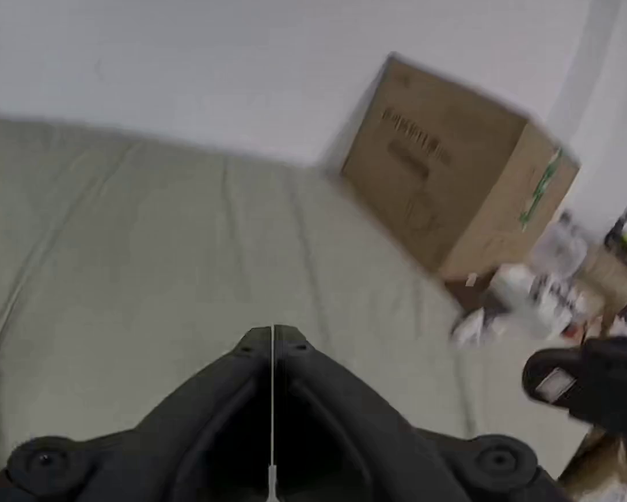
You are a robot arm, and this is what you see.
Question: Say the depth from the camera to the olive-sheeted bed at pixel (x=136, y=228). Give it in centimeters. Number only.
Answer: 56.7

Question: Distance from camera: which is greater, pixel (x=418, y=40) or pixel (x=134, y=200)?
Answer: pixel (x=418, y=40)

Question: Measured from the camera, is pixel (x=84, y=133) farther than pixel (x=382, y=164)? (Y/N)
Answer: N

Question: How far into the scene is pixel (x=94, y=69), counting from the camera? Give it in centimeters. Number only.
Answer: 68.5

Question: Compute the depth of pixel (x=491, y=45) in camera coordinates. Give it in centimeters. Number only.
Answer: 113.6

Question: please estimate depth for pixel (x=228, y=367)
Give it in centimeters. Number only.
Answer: 9.2

